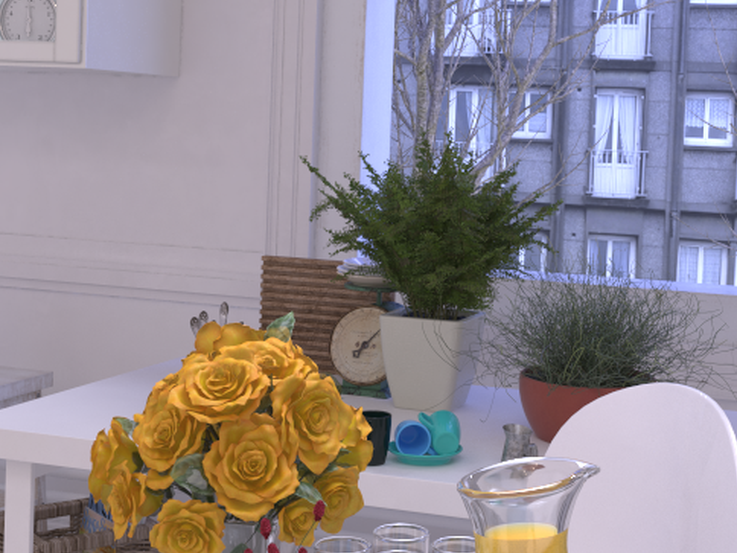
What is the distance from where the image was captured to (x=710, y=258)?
6116mm

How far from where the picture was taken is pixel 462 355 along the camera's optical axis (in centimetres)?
247

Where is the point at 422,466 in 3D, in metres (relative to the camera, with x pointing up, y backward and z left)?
(-0.29, -2.11, -0.09)

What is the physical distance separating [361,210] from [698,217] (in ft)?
13.1

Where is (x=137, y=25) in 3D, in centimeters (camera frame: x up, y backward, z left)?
(57, -310, 52)

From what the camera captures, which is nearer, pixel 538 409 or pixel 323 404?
pixel 323 404

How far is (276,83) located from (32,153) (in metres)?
0.69

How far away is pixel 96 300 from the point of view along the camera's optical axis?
3.43 meters

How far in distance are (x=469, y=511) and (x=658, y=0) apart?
544 centimetres

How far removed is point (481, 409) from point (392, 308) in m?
0.29

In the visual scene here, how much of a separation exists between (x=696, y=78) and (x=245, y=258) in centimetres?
344

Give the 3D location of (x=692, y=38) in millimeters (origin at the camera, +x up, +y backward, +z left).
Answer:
(1091, -6054, -1485)

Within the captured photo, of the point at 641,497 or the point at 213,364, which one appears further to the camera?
the point at 641,497

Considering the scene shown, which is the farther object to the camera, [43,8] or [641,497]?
[43,8]

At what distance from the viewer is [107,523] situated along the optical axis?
10.0ft

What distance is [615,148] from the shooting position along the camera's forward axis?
6.24 meters

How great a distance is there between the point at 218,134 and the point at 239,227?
0.23 meters

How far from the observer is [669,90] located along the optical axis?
6118 mm

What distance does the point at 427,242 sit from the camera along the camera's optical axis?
8.04 ft

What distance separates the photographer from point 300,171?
3186 millimetres

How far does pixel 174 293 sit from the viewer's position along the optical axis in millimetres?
3329

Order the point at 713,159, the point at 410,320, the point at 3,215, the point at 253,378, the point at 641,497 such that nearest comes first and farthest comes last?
the point at 253,378 → the point at 641,497 → the point at 410,320 → the point at 3,215 → the point at 713,159

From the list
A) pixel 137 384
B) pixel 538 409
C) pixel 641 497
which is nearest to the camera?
pixel 641 497
